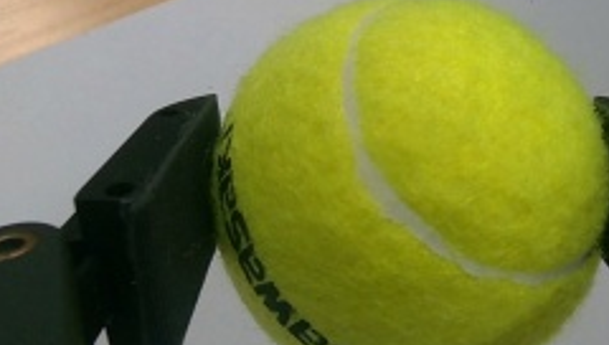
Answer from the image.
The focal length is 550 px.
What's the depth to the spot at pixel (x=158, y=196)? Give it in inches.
3.3 in
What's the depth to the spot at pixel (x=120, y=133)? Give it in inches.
12.1 in
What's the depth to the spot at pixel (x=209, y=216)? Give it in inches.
4.1 in
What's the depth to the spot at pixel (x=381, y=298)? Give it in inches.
3.1 in
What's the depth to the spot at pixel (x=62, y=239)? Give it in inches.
3.1 in
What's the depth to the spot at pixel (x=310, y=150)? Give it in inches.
3.1 in
